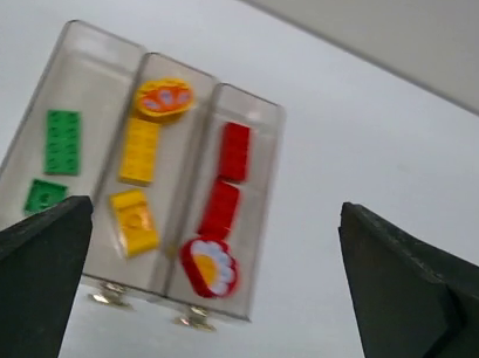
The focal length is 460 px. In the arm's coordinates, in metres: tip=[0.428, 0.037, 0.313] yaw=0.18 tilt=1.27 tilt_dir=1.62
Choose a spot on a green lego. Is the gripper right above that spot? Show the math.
Green lego: at (62, 123)
Going straight down, the gripper lands at: (98, 286)
Offset right in the picture ≈ -0.050 m
Offset up in the picture ≈ 0.149 m
Picture right, in the arm's axes = (cos(yaw), sin(yaw)) = (cos(0.18), sin(0.18)) = (0.984, 0.179)
Picture up, in the arm's axes = (-sin(yaw), cos(yaw)) = (-0.179, 0.984)
Move = offset right × picture right + offset up × picture up = -0.050 × (0.984, 0.179) + 0.149 × (-0.179, 0.984) = (-0.076, 0.138) m
Target = tip + move = (0.428, 0.037) + (-0.076, 0.138) = (0.352, 0.175) m
Distance to move = √((-0.076)² + 0.138²) = 0.158 m
Lined up (within 0.02 m)? 0.158 ≥ 0.02, so no
